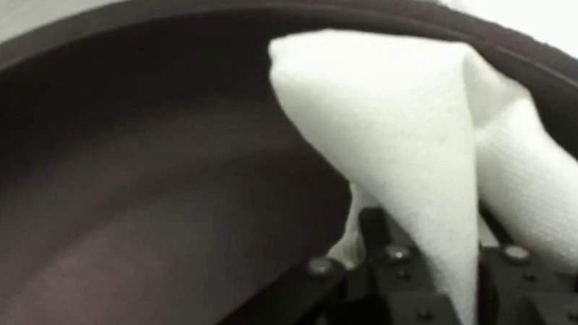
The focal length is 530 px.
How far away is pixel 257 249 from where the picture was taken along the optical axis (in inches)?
6.78

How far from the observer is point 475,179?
0.13m

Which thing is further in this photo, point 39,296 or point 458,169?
point 39,296

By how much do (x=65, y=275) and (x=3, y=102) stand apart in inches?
2.55

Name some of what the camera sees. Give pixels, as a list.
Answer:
- cloth (405, 105)

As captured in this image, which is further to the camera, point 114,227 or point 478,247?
point 114,227

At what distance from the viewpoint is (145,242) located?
6.82 inches

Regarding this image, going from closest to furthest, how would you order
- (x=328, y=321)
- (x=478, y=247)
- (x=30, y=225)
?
(x=328, y=321)
(x=478, y=247)
(x=30, y=225)

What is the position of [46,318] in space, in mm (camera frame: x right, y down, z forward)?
(-76, 49, 174)

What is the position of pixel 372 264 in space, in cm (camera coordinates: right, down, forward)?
(2.0, 2.4, 12.6)

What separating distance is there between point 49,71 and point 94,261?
0.230 feet

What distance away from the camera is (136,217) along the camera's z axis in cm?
17.3

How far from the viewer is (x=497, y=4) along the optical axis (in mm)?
175

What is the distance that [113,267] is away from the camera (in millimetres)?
174

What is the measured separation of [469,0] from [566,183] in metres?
0.08

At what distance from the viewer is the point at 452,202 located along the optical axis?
128 millimetres

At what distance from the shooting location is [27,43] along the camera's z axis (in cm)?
12.1

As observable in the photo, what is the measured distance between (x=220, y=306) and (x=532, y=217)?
99 millimetres
